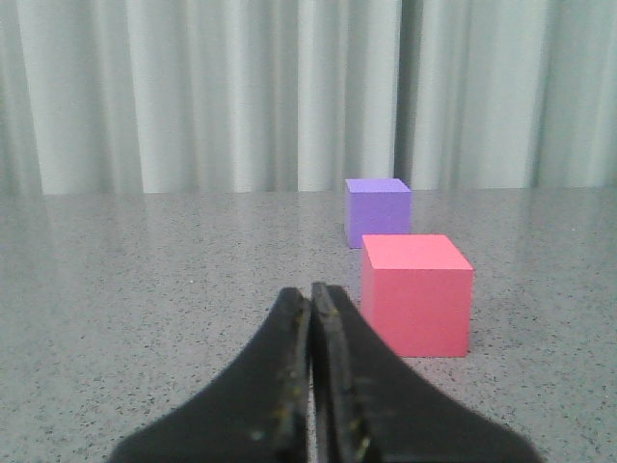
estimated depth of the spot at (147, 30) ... 648 mm
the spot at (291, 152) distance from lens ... 727 mm
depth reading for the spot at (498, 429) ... 62 mm
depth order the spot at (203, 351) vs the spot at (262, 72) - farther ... the spot at (262, 72)
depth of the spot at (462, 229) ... 543 mm
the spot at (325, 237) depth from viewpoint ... 519 mm
